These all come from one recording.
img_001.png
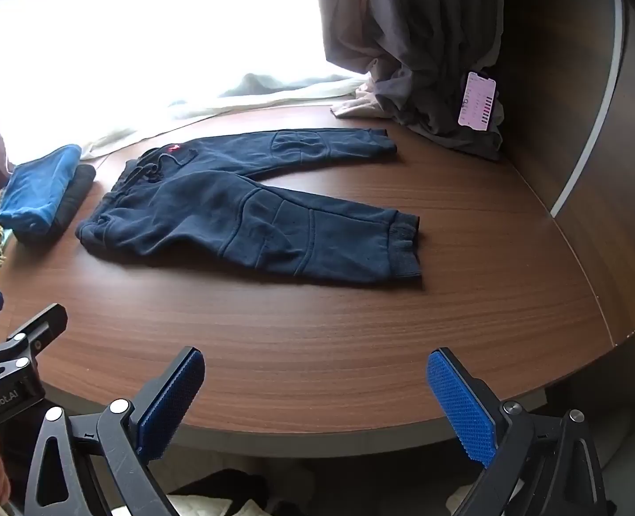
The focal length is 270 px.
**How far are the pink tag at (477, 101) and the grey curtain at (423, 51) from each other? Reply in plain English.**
Around 7.0 inches.

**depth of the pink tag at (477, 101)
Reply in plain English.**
About 17.3 inches.

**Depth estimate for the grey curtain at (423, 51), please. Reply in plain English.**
I'd estimate 14.1 inches.

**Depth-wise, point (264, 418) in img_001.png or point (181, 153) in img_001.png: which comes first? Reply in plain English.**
Point (264, 418) in img_001.png is nearer.

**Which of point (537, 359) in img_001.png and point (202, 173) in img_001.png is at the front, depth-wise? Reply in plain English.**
Point (537, 359) in img_001.png is nearer the lens.

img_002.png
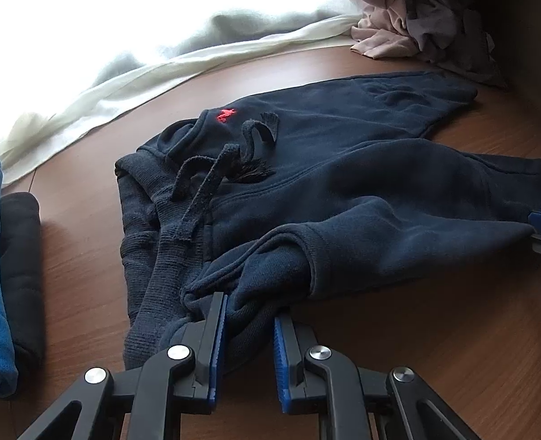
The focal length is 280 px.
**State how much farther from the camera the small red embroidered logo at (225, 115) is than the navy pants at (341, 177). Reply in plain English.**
by 2.2 inches

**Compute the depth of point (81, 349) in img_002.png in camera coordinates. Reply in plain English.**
The depth is 5.7 inches.

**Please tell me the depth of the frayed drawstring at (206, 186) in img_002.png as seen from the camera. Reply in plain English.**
The frayed drawstring at (206, 186) in img_002.png sits about 7.6 inches away.

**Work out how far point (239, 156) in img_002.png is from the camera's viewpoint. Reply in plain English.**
8.5 inches from the camera.

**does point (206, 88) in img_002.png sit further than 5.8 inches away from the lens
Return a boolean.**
true

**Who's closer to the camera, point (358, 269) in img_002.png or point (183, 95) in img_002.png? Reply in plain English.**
Pretty sure it's point (358, 269) in img_002.png.

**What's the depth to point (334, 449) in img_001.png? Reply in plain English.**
That's 7.3 inches.

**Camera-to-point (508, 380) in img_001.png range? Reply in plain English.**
Roughly 7.6 inches.

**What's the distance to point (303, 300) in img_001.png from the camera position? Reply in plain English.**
Estimated at 10.2 inches.

